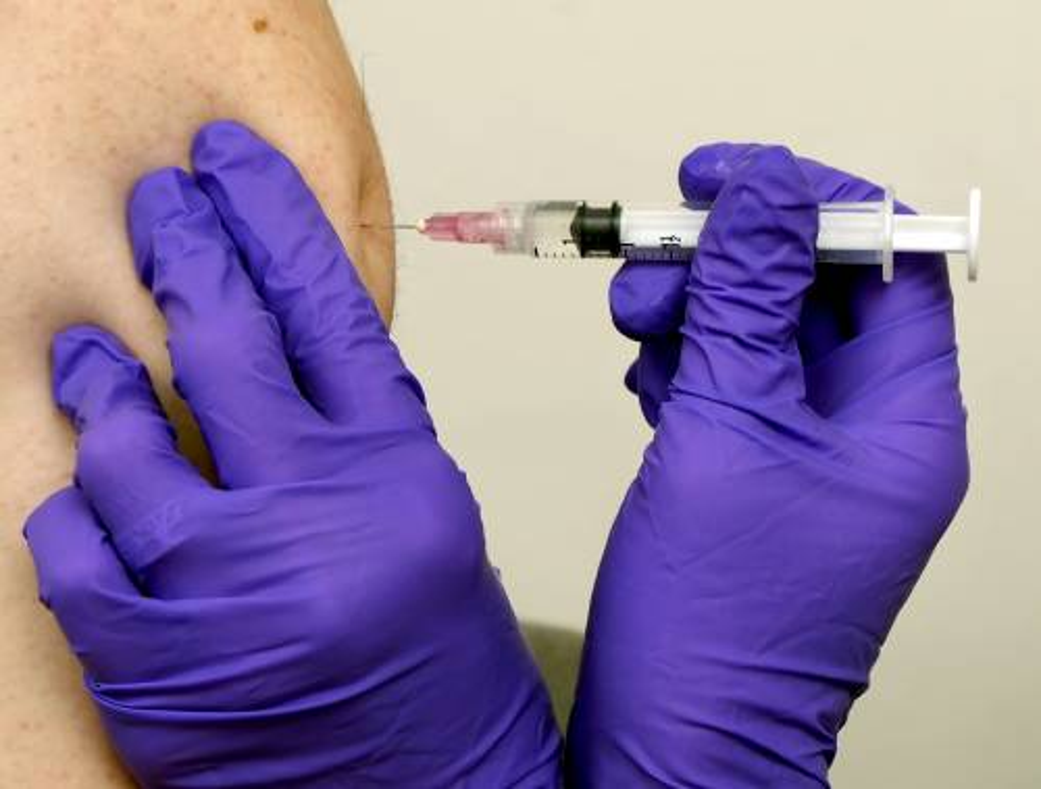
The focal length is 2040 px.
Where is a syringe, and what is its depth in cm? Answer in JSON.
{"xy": [688, 223], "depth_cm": 40.9}
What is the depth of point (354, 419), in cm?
38.5
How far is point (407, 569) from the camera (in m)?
0.369
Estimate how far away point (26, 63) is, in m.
0.386
